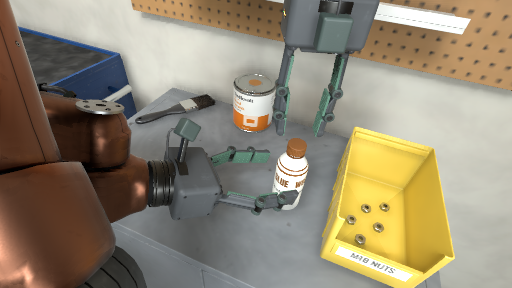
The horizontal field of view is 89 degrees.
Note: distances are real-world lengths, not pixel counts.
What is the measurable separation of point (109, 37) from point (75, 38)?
163 mm

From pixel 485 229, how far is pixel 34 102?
3.223 ft

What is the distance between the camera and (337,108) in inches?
26.21

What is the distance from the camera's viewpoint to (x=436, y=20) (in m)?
0.39

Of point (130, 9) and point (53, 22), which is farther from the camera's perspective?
point (53, 22)

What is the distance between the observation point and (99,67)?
0.78 m

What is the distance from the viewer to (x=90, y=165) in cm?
27.6

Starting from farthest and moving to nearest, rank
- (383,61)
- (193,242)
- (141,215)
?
1. (383,61)
2. (141,215)
3. (193,242)

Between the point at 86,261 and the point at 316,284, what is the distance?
1.172 feet

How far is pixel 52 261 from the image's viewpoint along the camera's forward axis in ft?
0.47

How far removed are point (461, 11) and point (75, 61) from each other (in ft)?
3.17

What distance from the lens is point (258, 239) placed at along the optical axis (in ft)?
1.52

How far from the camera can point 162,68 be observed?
0.81m

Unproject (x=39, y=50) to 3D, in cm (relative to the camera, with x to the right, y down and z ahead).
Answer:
(-69.3, -29.9, 83.2)

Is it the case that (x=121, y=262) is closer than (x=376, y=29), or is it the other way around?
(x=121, y=262)

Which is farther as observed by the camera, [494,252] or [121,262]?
[494,252]

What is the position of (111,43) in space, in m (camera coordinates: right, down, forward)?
(-0.461, -0.321, 0.830)

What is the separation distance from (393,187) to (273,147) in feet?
0.93

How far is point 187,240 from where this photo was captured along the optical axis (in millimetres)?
451

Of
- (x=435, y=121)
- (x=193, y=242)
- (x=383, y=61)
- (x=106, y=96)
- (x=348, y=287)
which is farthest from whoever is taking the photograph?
(x=106, y=96)

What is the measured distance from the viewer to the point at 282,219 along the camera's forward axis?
49.6 centimetres

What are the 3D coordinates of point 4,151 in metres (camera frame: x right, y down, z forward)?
(-0.144, 0.004, 0.148)

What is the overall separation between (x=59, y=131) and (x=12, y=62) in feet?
0.37
